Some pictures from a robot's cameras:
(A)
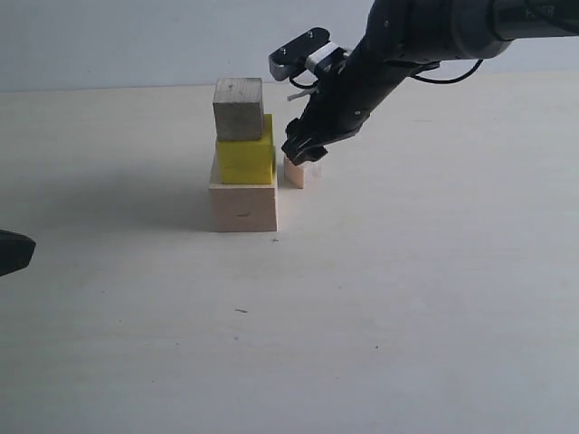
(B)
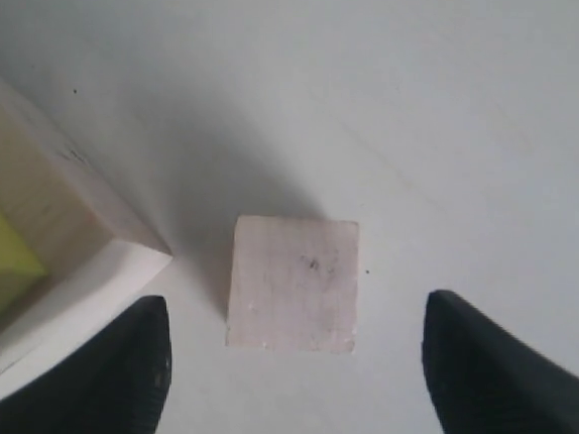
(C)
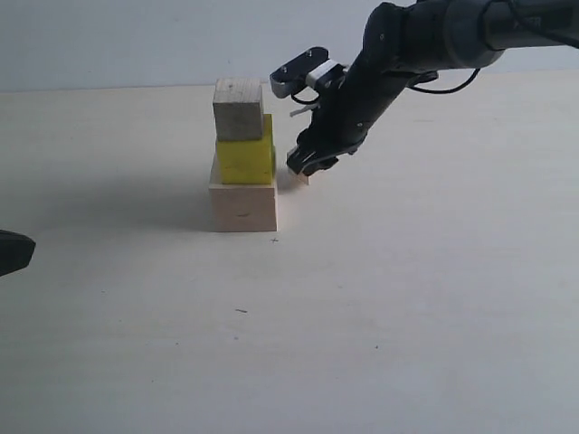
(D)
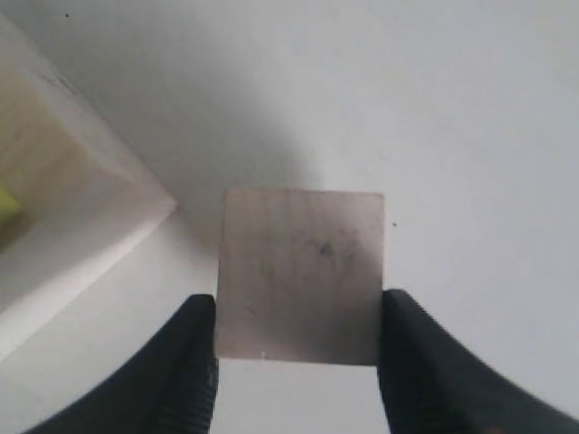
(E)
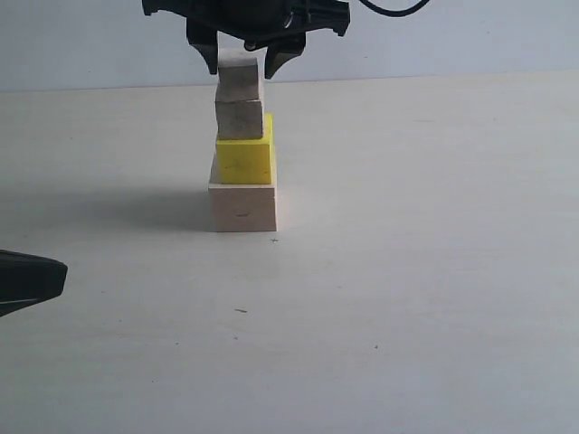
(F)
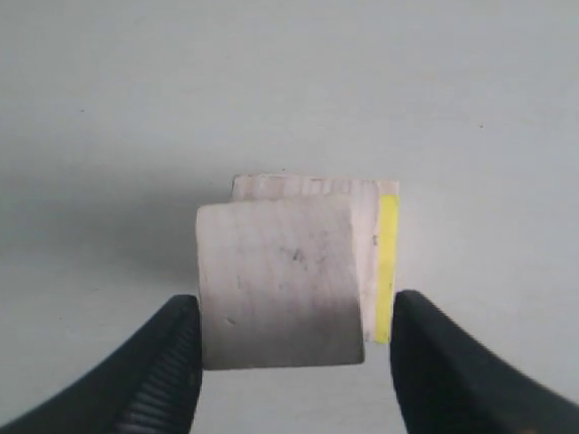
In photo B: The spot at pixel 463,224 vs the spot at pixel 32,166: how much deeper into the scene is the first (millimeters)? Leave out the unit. 80
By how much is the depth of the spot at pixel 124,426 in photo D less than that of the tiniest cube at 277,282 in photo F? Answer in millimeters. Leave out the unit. 52
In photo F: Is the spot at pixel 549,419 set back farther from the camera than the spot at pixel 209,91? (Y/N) N
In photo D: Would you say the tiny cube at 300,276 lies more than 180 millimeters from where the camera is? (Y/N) N
